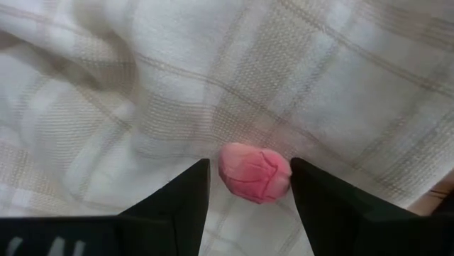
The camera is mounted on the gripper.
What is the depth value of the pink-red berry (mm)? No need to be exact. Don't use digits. Ninety-three millimetres.
